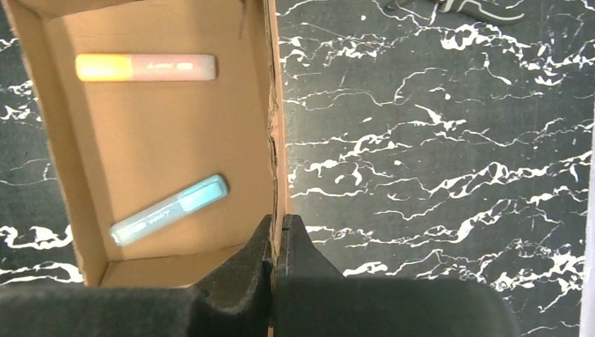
What is the distance between the camera and the orange marker near [146, 67], in mm? No need to be exact. Answer: The depth is 341 mm.
Give me the range from the camera to point [547, 275]. Use mm. No need to be exact. Answer: Roughly 481 mm.
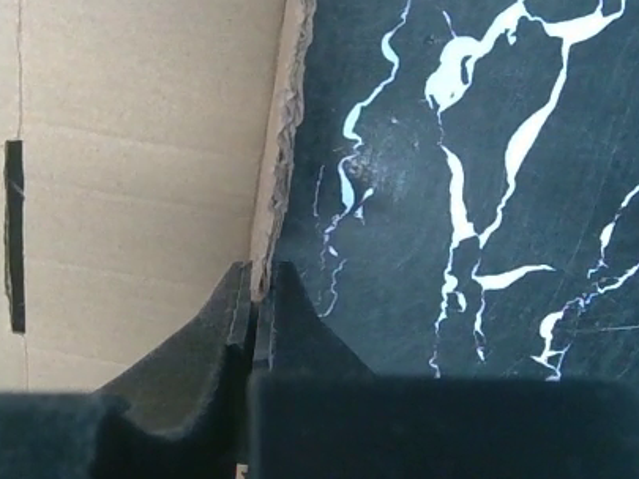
What is the distance between the camera and the slit near [16, 237], in mm? No need to be exact. Answer: The depth is 190 mm.
Give me the range from the camera to point [488, 144]. Use mm. No need to be exact. Answer: Roughly 190 mm.
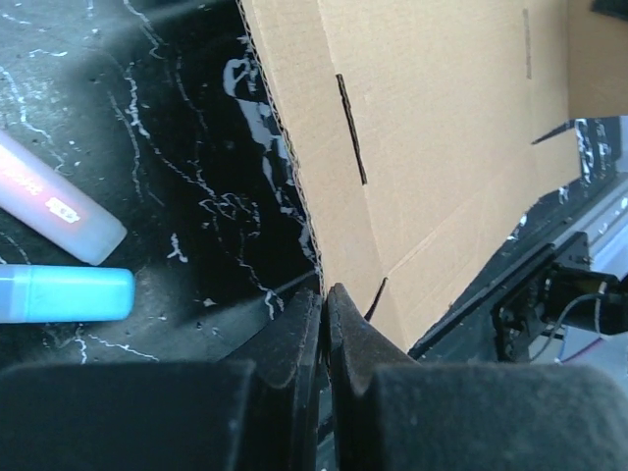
What is the distance between the camera and the pink marker near [21, 186], in mm? No need to be exact. Answer: The depth is 170 mm.
Give me the range from the camera to the blue marker near [30, 294]. Use mm. No need to be exact. Answer: Roughly 173 mm.
